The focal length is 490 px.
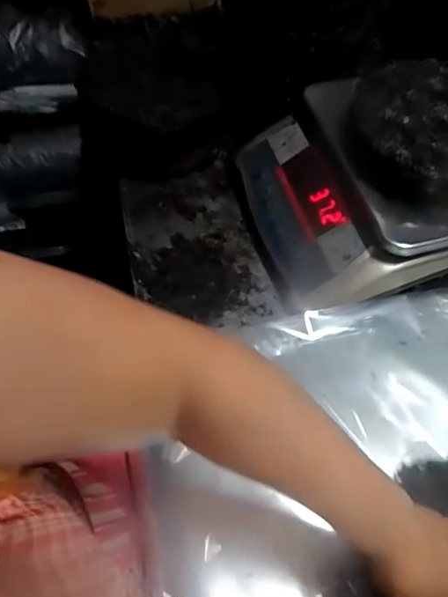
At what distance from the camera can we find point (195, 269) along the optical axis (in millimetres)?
614

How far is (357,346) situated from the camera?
537mm

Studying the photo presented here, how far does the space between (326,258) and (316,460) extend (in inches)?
12.47

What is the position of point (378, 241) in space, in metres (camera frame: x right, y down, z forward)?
(0.174, -0.061, 0.557)

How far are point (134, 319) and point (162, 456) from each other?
25.6cm

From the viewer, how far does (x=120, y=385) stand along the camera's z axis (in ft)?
0.838

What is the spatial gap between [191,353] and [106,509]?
251 mm

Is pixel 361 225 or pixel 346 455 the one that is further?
pixel 361 225

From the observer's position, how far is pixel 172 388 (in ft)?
0.881

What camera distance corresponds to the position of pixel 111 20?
40.20 inches

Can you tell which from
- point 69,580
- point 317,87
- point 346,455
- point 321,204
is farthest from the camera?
point 317,87

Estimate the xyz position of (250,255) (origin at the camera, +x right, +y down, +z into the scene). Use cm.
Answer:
(3.5, -5.2, 64.3)

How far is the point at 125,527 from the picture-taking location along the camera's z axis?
0.438 metres

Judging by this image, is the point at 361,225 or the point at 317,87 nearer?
the point at 361,225

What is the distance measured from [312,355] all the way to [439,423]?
15.3cm

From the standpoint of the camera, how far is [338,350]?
53.8 cm

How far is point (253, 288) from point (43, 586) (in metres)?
0.442

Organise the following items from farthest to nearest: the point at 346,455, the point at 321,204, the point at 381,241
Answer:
the point at 321,204
the point at 381,241
the point at 346,455

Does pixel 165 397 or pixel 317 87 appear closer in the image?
pixel 165 397

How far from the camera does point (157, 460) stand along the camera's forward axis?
0.469m

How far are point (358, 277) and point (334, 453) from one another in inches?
11.12

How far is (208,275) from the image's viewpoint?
61.1cm

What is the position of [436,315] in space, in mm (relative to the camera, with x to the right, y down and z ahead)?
(248, 21, 560)
